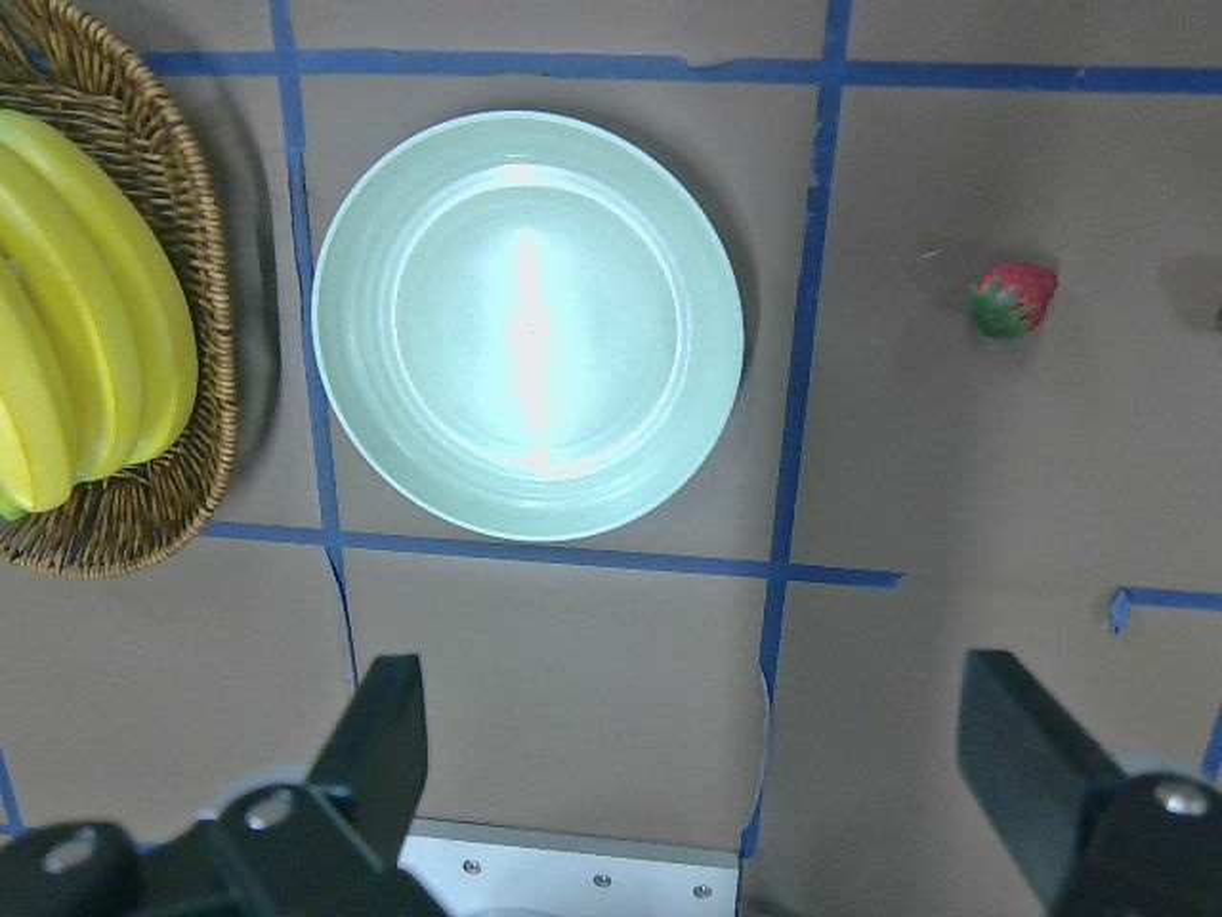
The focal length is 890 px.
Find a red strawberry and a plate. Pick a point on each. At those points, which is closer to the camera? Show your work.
Red strawberry: at (1012, 297), depth ≈ 37.0 cm
Plate: at (527, 310), depth ≈ 41.7 cm
Comparison: 37.0 < 41.7
Answer: red strawberry
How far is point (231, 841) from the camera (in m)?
0.093
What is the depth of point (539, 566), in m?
0.473
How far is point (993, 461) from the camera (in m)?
0.426
